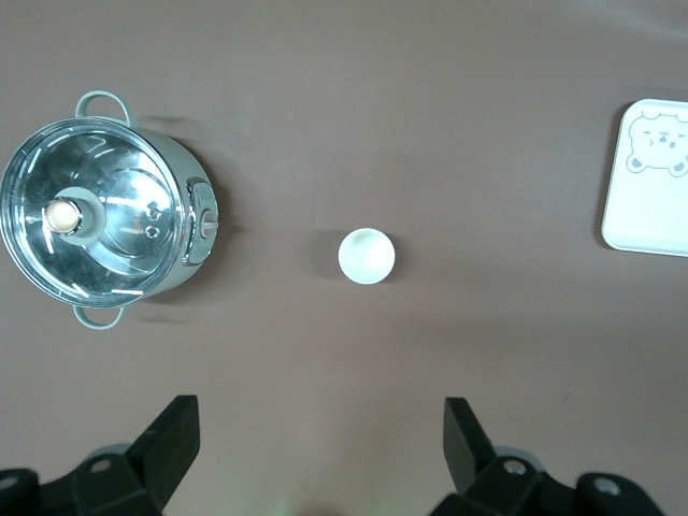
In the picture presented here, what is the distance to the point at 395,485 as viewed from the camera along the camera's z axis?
0.706 metres

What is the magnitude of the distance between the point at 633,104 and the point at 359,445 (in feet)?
2.220

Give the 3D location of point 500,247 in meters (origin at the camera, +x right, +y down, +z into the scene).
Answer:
(0.238, -0.023, 0.647)

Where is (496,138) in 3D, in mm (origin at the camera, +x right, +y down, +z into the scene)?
(224, -188, 625)

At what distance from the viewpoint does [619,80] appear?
607mm

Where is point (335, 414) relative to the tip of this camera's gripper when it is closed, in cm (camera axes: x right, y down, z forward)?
(-0.9, 19.1, 52.9)

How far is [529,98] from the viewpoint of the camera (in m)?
0.616

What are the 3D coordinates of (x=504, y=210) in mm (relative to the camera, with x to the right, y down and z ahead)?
(242, -81, 639)

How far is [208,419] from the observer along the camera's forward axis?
2.306 ft

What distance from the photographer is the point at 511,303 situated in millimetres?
657

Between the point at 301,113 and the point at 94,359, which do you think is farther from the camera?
the point at 94,359

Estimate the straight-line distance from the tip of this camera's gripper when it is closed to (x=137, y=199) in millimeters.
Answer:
509

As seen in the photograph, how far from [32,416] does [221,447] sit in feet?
1.090

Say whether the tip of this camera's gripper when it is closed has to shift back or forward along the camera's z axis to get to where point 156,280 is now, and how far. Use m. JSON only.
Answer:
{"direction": "forward", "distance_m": 0.375}

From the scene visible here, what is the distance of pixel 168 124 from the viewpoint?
63.9cm

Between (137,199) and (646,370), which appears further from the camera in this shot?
(646,370)

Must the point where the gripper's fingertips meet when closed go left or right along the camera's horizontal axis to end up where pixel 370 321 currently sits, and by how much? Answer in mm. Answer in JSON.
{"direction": "right", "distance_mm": 47}

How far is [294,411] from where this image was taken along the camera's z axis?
2.281 feet

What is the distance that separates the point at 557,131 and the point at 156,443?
671mm

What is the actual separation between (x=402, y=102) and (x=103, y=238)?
0.467 metres

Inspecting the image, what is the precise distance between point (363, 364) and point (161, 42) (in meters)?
0.589

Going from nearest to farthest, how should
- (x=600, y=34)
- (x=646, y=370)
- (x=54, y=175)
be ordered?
(x=54, y=175), (x=600, y=34), (x=646, y=370)

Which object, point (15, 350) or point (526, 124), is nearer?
point (526, 124)

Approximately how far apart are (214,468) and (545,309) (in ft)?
2.016

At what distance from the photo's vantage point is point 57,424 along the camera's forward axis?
71.3 cm

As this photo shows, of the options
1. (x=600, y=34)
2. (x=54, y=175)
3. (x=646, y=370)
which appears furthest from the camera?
(x=646, y=370)

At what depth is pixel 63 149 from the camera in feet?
1.780
